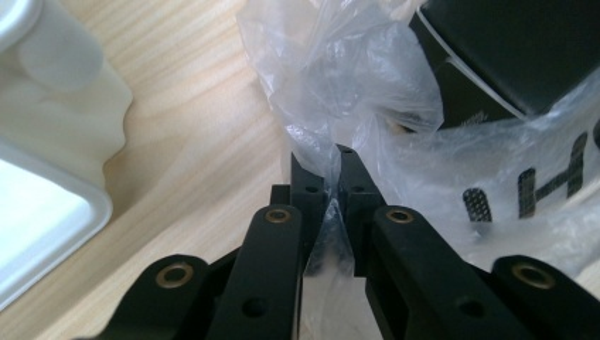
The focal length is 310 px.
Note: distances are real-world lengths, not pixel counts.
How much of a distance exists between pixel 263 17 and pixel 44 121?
91mm

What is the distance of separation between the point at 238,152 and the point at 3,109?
0.077m

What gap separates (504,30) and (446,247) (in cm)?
9.3

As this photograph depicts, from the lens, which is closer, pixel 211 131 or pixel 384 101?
pixel 384 101

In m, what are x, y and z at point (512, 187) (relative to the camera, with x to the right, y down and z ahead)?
(0.078, 0.006, 0.111)

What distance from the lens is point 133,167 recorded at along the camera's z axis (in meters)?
0.136

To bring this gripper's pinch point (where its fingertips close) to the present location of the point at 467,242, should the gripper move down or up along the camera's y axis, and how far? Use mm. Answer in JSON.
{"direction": "down", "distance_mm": 25}

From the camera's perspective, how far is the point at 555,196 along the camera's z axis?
11.2cm

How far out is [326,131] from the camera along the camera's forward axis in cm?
10.9

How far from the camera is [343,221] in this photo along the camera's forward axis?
0.278 ft

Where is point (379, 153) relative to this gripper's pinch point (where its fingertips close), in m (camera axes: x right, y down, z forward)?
(0.020, -0.008, 0.004)

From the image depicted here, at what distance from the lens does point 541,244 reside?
0.361ft

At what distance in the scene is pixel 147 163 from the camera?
13.6 centimetres

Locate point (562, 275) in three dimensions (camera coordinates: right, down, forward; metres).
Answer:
(0.050, 0.020, 0.058)

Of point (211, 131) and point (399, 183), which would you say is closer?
point (399, 183)

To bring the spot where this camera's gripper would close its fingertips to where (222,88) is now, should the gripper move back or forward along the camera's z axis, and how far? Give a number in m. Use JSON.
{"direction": "forward", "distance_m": 0.030}

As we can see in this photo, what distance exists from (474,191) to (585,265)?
0.046m

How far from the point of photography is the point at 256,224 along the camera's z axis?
7.1cm

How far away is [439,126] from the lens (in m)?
0.121

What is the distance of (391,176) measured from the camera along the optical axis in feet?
0.380

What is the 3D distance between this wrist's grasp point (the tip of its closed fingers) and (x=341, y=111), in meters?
0.025

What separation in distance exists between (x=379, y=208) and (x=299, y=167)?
2.9cm

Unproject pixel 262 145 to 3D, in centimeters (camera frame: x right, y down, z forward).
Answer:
(-1.7, -1.1, 13.7)

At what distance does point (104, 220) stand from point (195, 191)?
0.119 ft
